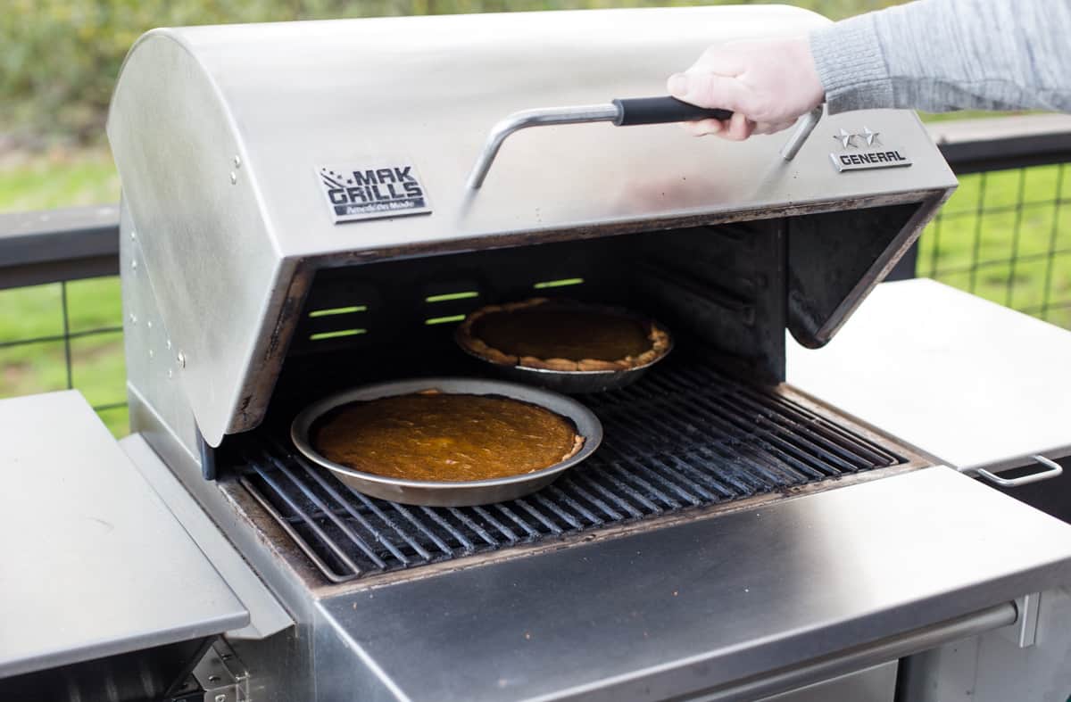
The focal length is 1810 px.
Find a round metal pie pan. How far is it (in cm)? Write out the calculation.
Position in the image: (444, 487)
Endpoints: (294, 444), (601, 440)
Apparent size = √((601 − 294)² + (444 − 440)²) = 307 px
Actual size ≈ 27.5 cm
Depth = focal length × actual size / apparent size = 1810 × 27.5 / 307 = 162.1 cm
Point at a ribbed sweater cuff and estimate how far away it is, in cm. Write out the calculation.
Position in the image: (851, 65)
Endpoints: (837, 22), (866, 108)
Apparent size = √((866 − 837)² + (108 − 22)²) = 91 px
Actual size ≈ 7.6 cm
Depth = focal length × actual size / apparent size = 1810 × 7.6 / 91 = 151.2 cm
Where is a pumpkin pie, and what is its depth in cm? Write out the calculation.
Position in the image: (445, 437)
Endpoints: (311, 434), (583, 439)
Apparent size = √((583 − 311)² + (439 − 434)²) = 272 px
Actual size ≈ 26.2 cm
Depth = focal length × actual size / apparent size = 1810 × 26.2 / 272 = 174.3 cm
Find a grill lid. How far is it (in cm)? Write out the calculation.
Position in the image: (417, 148)
Endpoints: (128, 186), (925, 135)
Apparent size = √((925 − 128)² + (186 − 135)²) = 799 px
Actual size ≈ 67.8 cm
Depth = focal length × actual size / apparent size = 1810 × 67.8 / 799 = 153.6 cm
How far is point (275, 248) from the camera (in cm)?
140.3
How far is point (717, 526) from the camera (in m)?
1.586
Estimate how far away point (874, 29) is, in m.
1.522
